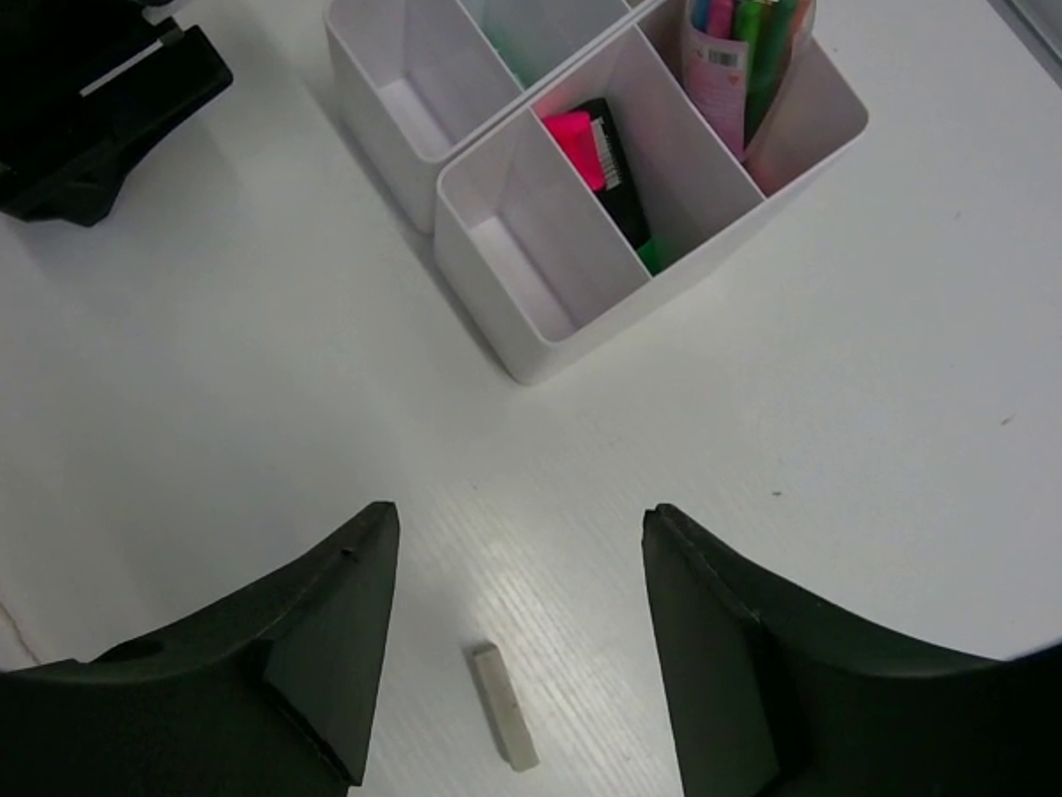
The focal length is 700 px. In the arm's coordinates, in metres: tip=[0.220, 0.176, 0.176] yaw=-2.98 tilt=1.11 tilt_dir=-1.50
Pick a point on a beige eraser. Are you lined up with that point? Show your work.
Beige eraser: pixel (502, 705)
Spot straight below the gripper: (457, 556)
Offset right in the image ≈ 0.021 m
Offset up in the image ≈ -0.067 m
Image right, in the arm's axes = (cos(yaw), sin(yaw)) = (cos(-2.98), sin(-2.98)) = (-0.987, -0.161)
Image up, in the arm's axes = (-sin(yaw), cos(yaw)) = (0.161, -0.987)
Move = offset right · image right + offset up · image up = 0.021 · (-0.987, -0.161) + (-0.067) · (0.161, -0.987) = (-0.032, 0.063) m
New position = tip + move = (0.220, 0.176) + (-0.032, 0.063) = (0.188, 0.239) m
Distance to move = √((-0.032)² + 0.063²) = 0.071 m
Lined up (within 0.02 m)? 0.071 ≥ 0.02, so no
